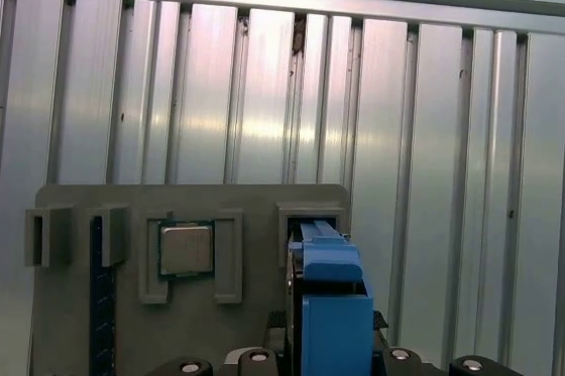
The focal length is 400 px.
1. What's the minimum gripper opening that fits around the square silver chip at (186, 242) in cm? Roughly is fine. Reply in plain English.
For the square silver chip at (186, 242), the width is 3cm.
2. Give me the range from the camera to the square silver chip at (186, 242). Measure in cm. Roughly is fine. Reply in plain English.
The square silver chip at (186, 242) lies at roughly 25cm from the camera.
